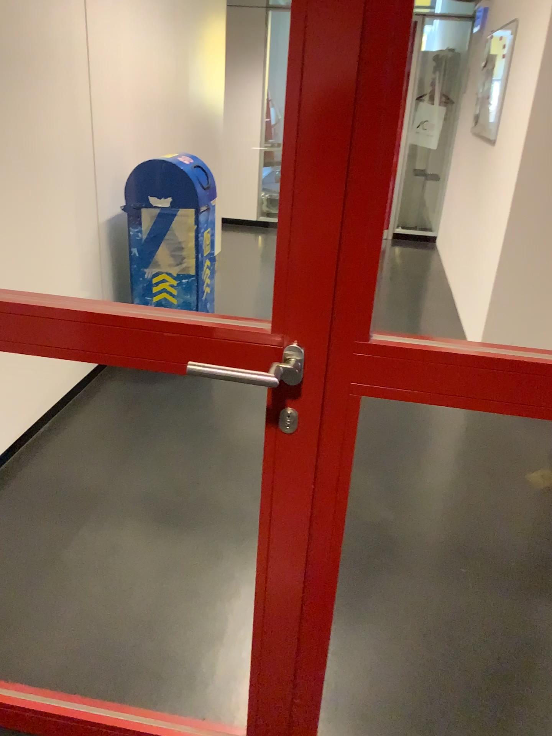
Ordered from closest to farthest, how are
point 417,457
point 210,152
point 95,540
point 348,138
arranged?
point 348,138 → point 95,540 → point 417,457 → point 210,152

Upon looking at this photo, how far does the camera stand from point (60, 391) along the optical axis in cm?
273

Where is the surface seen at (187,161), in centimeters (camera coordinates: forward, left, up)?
(315, 46, 105)

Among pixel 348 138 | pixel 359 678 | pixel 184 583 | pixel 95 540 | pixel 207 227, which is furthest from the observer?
pixel 207 227

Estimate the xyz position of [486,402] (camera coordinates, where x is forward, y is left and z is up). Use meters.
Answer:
(0.93, -0.32, -0.06)

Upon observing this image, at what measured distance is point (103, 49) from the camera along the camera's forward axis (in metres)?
2.83

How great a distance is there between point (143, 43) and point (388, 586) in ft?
9.78

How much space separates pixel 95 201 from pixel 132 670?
213 centimetres

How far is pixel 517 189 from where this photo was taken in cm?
338

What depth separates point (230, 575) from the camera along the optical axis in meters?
1.98

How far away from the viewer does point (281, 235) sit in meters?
0.89

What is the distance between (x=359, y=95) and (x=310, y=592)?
853 mm

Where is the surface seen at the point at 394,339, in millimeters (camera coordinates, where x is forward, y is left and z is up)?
(951, -181, 41)

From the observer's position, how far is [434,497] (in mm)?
2438

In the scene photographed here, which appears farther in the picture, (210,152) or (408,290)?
(210,152)

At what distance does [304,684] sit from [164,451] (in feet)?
4.95

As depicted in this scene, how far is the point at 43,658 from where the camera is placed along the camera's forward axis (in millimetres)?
1653

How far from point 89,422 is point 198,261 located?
0.98 m

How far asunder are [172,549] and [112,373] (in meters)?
1.43

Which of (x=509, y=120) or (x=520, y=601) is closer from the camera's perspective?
(x=520, y=601)

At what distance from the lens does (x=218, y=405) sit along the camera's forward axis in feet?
9.99

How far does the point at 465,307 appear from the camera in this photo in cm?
379
